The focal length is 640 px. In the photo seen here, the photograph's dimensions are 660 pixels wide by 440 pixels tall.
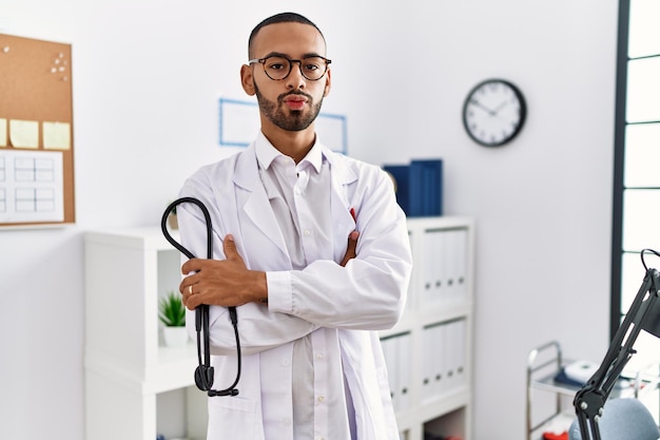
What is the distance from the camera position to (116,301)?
2.17m

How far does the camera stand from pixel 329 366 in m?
1.43

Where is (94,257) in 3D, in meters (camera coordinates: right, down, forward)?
(-0.85, 0.14, 2.29)

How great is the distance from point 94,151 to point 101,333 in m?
0.66

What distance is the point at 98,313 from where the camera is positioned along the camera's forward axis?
2281 millimetres

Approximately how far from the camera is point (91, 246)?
90.4 inches

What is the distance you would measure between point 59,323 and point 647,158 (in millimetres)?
2480

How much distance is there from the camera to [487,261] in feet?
10.6

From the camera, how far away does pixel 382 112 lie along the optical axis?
3.50 metres

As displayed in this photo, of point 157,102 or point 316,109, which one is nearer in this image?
point 316,109

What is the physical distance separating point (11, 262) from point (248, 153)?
1.09 metres

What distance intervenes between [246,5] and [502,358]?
6.83 ft

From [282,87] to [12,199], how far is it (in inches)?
47.3

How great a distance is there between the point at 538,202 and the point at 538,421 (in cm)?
105

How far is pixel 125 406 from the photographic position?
213 centimetres

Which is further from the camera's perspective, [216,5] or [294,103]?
[216,5]

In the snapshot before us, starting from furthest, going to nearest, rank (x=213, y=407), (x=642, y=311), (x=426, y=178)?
(x=426, y=178) → (x=213, y=407) → (x=642, y=311)

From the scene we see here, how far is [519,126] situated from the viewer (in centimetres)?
304

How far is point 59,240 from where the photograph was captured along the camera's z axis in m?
2.26

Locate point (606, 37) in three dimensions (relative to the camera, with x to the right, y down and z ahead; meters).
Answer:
(1.22, -0.80, 2.80)

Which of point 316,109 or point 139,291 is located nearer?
point 316,109

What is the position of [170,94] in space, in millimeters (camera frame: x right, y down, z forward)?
(-639, -502, 2545)

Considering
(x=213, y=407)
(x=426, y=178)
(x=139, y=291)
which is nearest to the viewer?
(x=213, y=407)
